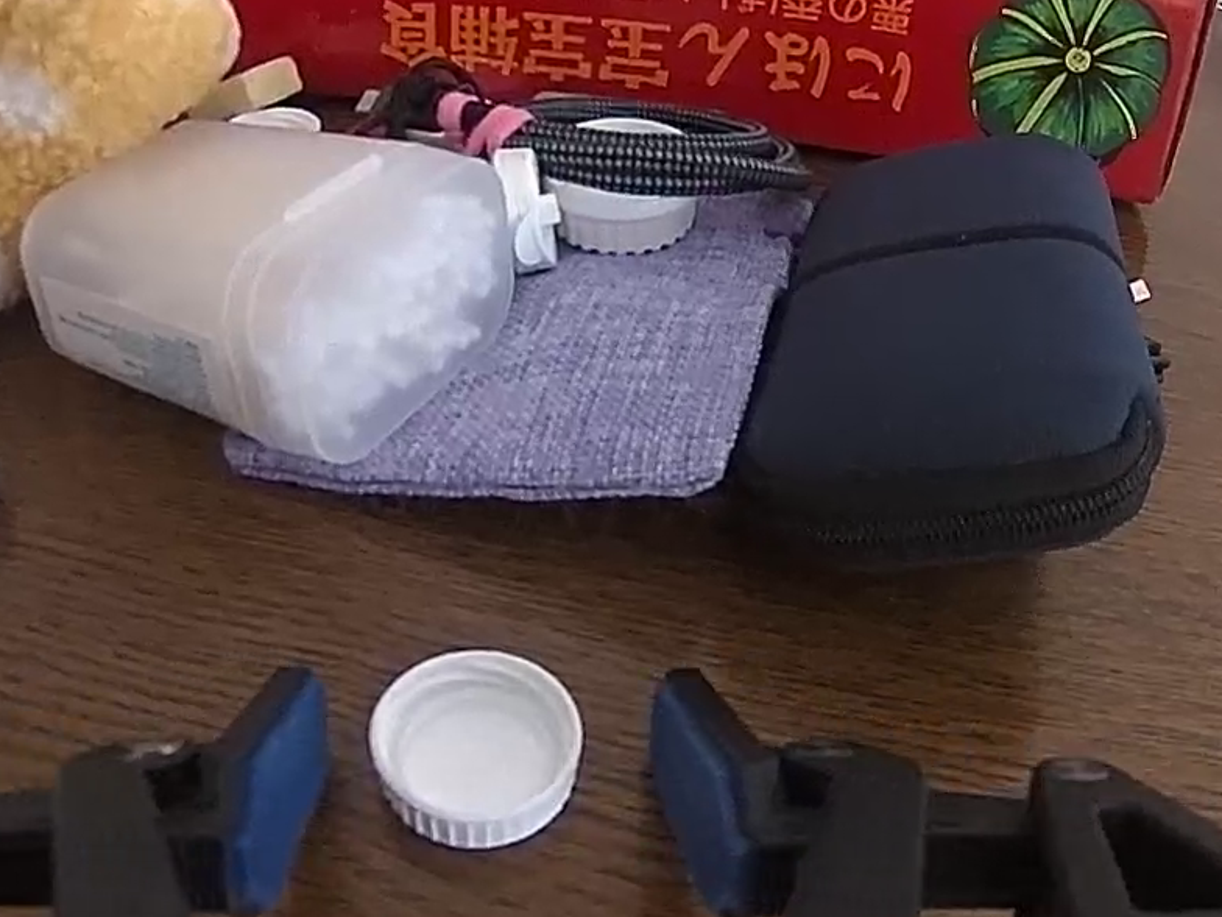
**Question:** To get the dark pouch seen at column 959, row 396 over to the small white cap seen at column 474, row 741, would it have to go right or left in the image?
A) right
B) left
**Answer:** B)

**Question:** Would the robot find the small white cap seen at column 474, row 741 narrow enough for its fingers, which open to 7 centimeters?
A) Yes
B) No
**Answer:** A)

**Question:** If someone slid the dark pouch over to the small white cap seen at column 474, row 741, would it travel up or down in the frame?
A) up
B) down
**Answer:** B)

